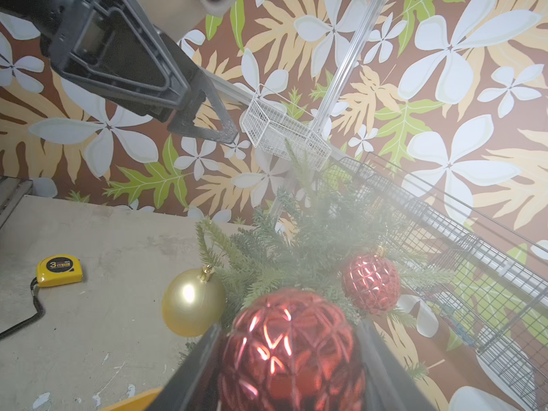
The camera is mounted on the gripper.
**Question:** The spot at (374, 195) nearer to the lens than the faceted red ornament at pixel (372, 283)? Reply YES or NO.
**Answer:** NO

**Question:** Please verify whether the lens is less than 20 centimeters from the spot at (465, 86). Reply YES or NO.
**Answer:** NO

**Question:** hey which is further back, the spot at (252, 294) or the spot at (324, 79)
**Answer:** the spot at (324, 79)

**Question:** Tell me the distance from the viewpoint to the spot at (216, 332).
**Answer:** around 8.1 centimeters

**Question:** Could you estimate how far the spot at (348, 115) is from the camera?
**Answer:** around 77.3 centimeters

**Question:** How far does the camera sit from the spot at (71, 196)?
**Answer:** around 67.3 centimeters

